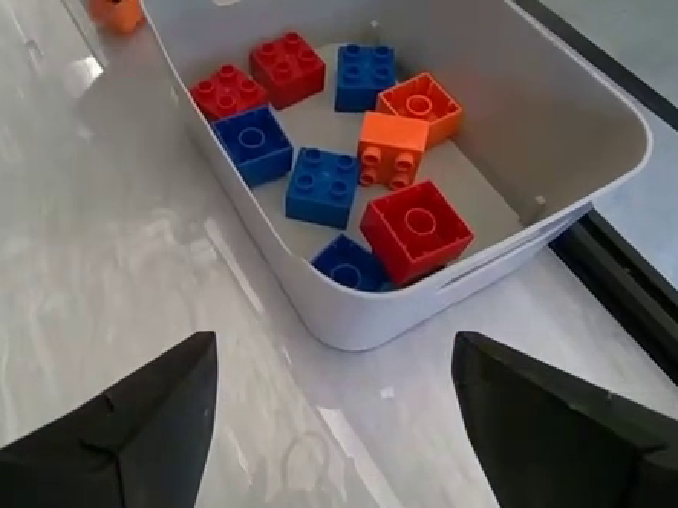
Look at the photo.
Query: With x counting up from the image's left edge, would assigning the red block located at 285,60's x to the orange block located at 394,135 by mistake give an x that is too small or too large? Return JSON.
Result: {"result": "too small"}
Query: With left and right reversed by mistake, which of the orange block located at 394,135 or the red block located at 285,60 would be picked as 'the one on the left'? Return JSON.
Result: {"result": "the orange block"}
